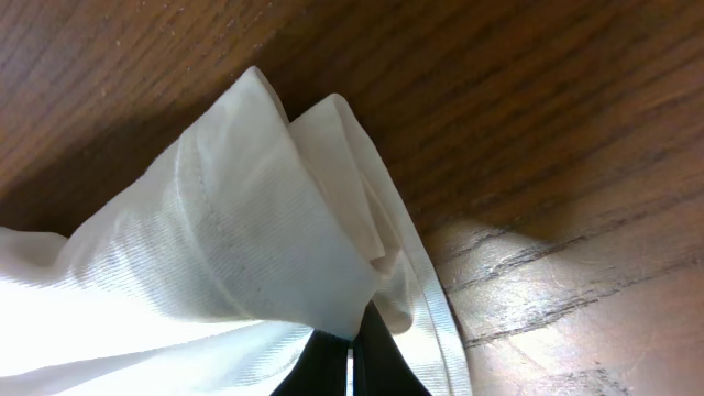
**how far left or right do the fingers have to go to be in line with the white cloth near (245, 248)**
Left by 2.2 centimetres.

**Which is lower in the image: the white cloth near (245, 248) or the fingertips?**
The fingertips.

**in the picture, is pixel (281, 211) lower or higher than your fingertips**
Higher.

